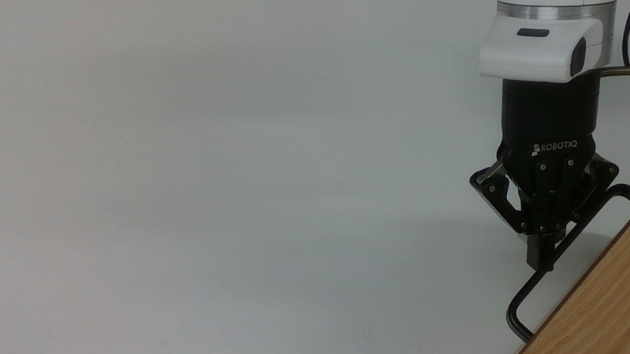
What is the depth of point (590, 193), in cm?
58.4
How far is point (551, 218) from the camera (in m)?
0.590
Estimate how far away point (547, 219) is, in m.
0.579
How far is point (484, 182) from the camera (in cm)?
55.3
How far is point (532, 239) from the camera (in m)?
0.588
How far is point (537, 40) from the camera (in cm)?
46.9
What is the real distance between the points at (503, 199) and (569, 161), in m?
0.060
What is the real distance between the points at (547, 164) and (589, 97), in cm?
6.3
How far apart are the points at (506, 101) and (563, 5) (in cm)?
9.2
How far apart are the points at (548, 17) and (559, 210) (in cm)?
16.8
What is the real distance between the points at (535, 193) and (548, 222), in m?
0.032
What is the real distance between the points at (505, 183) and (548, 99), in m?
0.081
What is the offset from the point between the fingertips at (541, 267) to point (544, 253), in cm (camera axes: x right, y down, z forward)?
-0.1, -1.4, -1.8
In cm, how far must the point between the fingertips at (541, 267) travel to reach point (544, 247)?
2.8
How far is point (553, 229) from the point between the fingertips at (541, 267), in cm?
4.3
